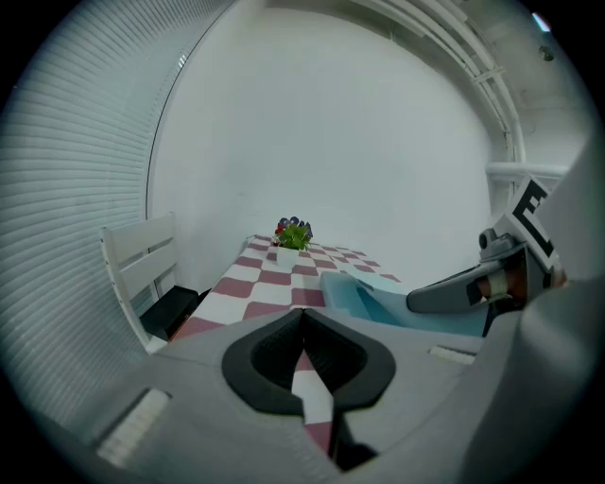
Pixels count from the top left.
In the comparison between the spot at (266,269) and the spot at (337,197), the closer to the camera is the spot at (266,269).
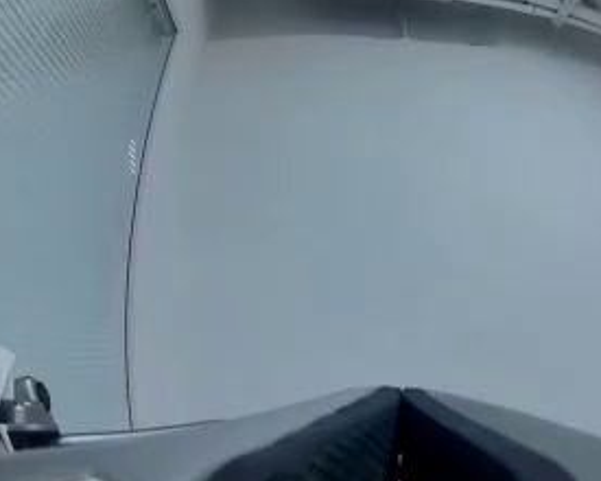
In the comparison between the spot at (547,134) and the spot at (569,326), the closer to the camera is the spot at (569,326).
